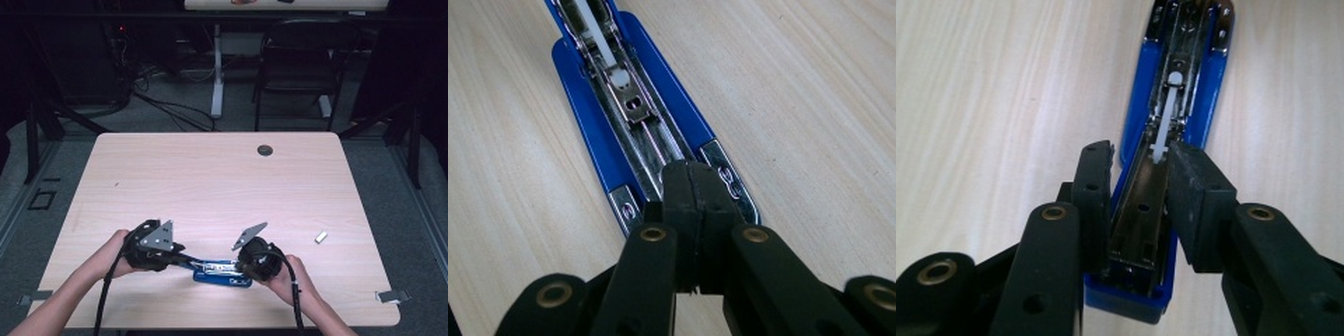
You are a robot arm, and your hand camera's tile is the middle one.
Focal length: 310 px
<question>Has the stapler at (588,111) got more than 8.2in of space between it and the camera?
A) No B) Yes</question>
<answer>A)</answer>
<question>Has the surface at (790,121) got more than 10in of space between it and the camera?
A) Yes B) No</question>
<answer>B)</answer>
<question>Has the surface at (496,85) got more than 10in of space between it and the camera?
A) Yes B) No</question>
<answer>B)</answer>
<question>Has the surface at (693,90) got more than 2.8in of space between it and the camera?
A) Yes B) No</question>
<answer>A)</answer>
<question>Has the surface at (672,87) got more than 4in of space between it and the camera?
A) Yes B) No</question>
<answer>A)</answer>
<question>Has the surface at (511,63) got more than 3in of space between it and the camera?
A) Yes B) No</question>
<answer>A)</answer>
